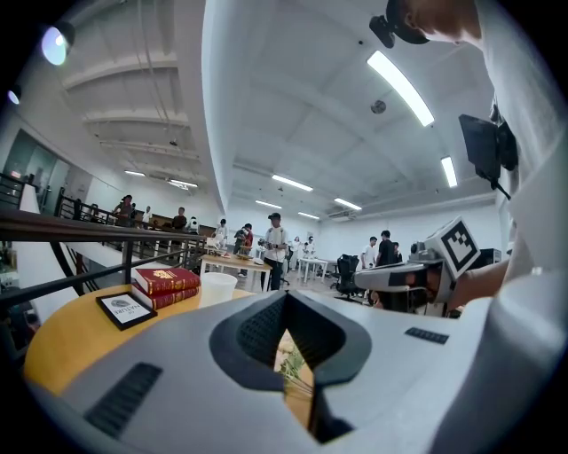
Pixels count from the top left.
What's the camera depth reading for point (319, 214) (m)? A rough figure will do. 5.7 m.
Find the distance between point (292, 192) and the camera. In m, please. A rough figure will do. 5.1 m.
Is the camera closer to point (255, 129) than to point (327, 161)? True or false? True.
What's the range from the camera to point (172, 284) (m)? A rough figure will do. 0.4 m.
